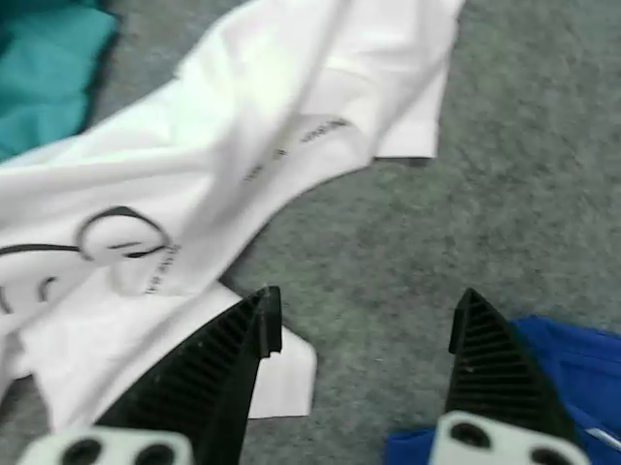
depth of the teal shirt at pixel (44, 68) (cm) = 17.1
d(the teal shirt at pixel (44, 68), the spot at (513, 100)) (cm) = 20.2
camera-to-spot at (613, 42) distance (cm) = 21.0
est. distance the spot at (135, 181) to the spot at (501, 286) (cm) = 17.1
farther target (the spot at (513, 100), the spot at (316, 36)) = spot at (513, 100)
camera proximity the spot at (228, 339) vs the spot at (575, 321) = spot at (228, 339)
farther of the spot at (135, 181) and the spot at (501, 286) = spot at (501, 286)
